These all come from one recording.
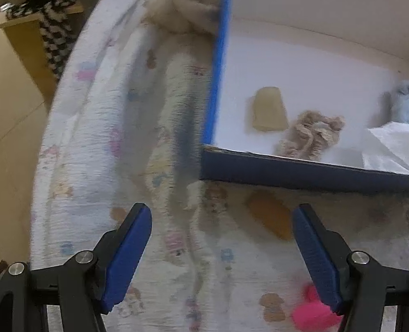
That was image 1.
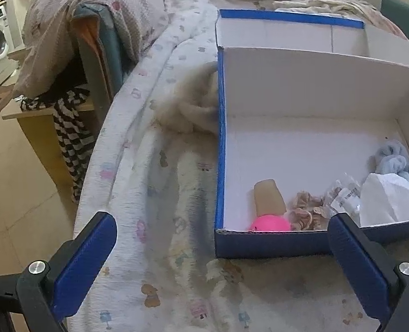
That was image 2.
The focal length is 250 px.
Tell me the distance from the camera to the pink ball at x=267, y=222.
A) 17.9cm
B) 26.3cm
B)
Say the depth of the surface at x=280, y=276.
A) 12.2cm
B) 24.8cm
B)
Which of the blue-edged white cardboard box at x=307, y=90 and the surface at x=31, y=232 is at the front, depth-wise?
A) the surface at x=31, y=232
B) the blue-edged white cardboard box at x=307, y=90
B)
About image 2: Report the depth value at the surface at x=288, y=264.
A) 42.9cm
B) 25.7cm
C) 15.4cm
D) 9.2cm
B)
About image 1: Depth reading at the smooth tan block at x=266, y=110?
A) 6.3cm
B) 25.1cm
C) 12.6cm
B)
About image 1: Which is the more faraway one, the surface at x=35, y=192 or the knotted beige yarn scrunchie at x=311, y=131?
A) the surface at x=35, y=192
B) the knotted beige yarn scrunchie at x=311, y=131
B)
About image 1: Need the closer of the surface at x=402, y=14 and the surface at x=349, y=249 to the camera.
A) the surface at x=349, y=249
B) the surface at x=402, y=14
A)
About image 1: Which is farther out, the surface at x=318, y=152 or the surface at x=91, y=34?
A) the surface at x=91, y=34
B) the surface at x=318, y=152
A)
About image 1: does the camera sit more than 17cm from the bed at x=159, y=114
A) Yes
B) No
A)
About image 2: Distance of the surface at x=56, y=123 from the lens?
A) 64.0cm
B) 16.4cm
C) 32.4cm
A)
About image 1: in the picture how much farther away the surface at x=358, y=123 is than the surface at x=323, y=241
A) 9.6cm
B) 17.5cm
B)
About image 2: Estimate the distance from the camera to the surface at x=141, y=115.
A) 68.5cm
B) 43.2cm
B)
